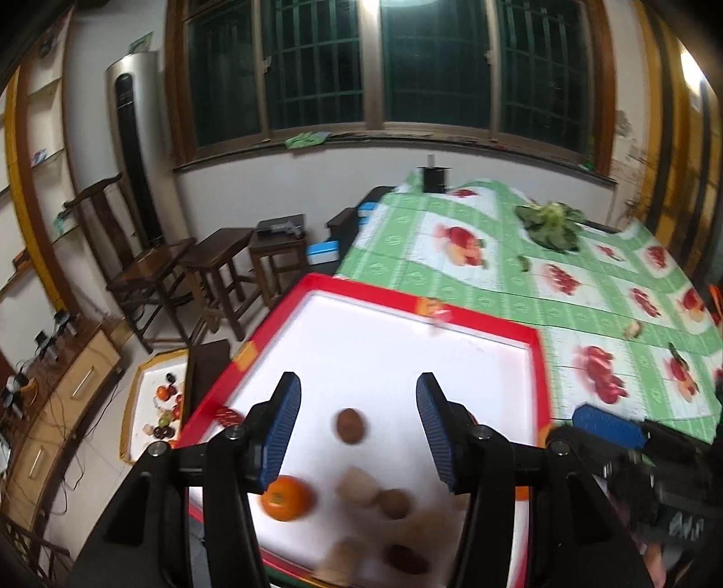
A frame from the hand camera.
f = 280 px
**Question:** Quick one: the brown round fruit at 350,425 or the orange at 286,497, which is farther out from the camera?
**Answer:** the brown round fruit

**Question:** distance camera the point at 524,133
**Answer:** 1108 mm

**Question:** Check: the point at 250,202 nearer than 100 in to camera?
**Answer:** yes

